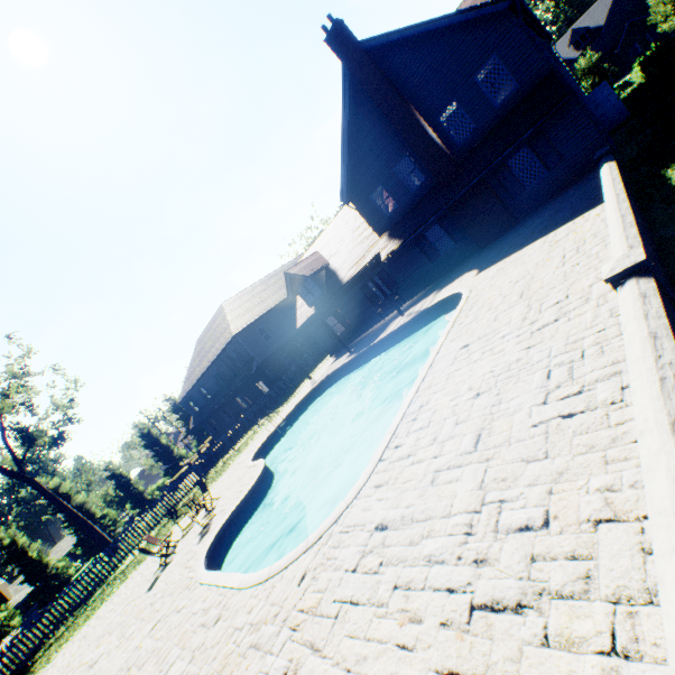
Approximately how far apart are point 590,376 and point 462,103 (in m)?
15.7

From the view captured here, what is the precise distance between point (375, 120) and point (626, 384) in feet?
58.8

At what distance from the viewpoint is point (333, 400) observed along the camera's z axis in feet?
72.1

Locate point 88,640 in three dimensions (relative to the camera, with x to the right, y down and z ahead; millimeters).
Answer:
(-8481, 10327, 12139)

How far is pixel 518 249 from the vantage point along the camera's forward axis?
12689 mm

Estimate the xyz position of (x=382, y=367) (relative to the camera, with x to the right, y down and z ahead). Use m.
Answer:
(2.45, 1.62, 19.28)

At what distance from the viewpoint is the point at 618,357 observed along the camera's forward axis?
448cm

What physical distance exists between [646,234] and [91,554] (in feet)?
182

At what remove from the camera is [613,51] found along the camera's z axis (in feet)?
177

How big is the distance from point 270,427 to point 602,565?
19.9 meters

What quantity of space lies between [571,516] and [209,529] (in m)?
12.4

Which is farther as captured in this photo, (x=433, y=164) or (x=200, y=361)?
(x=200, y=361)

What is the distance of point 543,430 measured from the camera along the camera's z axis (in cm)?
440

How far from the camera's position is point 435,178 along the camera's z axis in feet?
56.8

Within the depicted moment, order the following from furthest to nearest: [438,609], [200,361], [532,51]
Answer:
[200,361], [532,51], [438,609]

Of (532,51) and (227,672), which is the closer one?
(227,672)

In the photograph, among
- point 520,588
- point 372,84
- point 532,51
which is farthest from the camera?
point 372,84

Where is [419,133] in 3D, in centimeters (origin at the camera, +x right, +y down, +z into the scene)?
(381, -938, 1669)

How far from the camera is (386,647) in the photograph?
11.5 feet

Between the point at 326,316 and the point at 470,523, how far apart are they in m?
22.7

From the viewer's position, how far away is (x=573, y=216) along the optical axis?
11.0 m

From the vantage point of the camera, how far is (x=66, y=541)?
66201 mm

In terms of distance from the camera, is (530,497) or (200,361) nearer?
(530,497)
